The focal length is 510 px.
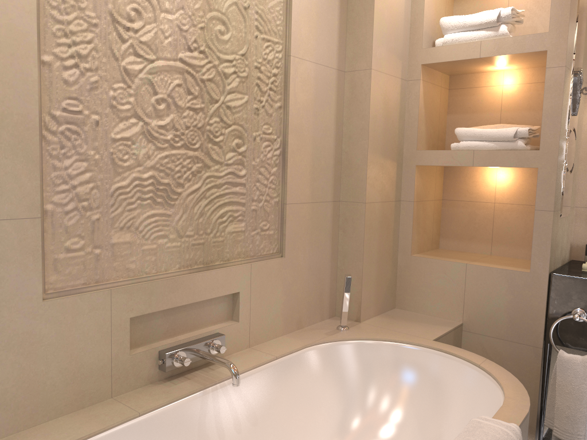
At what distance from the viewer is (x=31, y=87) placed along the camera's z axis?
4.49 ft

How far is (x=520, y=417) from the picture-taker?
1598mm

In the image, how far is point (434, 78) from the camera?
2.79 m

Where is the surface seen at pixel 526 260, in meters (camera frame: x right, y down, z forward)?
(1.24, 0.22, 2.71)

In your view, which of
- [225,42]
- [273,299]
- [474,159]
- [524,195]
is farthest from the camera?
[524,195]

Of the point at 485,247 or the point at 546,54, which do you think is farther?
the point at 485,247

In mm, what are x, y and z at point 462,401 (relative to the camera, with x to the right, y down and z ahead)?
(684, 732, 2052)

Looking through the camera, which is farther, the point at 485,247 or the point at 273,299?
the point at 485,247

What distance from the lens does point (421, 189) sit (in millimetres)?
2783

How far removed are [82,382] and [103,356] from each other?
0.32ft

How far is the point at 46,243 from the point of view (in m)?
1.46

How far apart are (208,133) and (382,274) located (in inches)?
49.5

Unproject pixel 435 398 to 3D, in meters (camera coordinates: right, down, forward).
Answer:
(0.60, 0.76, 2.16)

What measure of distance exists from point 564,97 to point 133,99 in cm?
184

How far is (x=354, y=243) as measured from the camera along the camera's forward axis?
254 cm

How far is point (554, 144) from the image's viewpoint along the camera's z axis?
2.28 meters

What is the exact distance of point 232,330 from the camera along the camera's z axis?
2.05 m

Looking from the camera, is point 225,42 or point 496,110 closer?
point 225,42

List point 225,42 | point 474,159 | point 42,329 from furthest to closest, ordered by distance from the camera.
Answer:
point 474,159 > point 225,42 > point 42,329

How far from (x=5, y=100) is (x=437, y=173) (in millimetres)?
2247

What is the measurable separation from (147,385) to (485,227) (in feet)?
6.58

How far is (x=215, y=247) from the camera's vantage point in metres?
1.98

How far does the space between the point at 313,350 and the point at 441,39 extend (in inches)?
66.9
